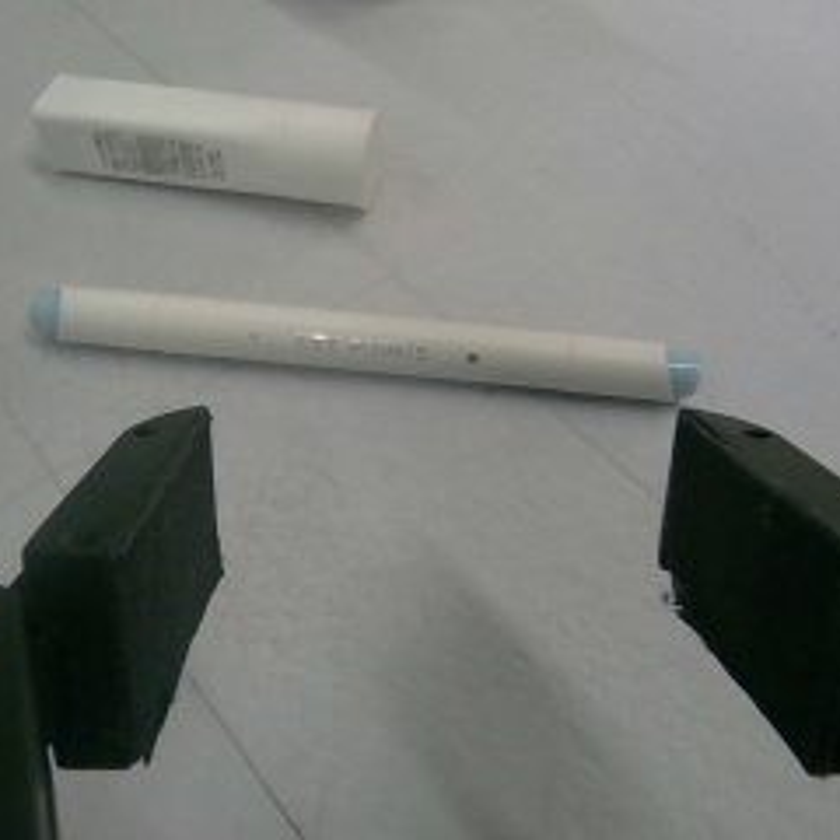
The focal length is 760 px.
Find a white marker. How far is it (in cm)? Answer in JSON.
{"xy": [82, 316], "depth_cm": 16.7}
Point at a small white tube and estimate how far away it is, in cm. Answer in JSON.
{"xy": [141, 131], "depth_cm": 19.1}
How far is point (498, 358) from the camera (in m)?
0.164
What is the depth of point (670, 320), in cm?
18.5
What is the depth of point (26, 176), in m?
0.207
